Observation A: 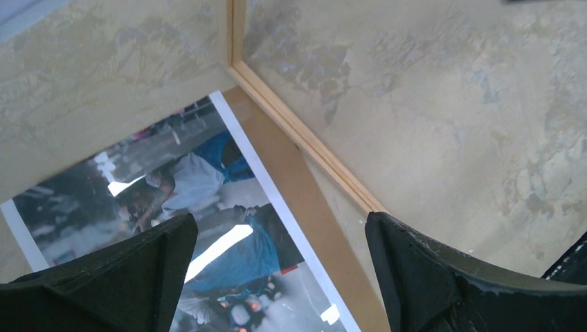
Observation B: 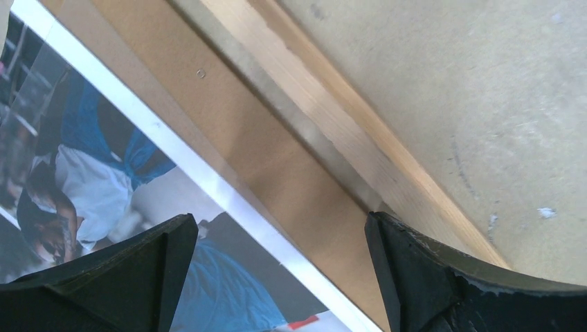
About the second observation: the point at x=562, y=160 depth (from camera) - 0.12 metres
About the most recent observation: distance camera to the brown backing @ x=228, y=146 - 0.16 metres
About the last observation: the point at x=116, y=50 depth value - 0.16 metres
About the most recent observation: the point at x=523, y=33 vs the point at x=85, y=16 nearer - The point at x=523, y=33
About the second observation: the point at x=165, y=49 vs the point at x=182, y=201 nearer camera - The point at x=165, y=49
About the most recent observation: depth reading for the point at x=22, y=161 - 0.21 metres
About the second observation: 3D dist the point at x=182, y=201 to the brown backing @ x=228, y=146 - 0.05 metres
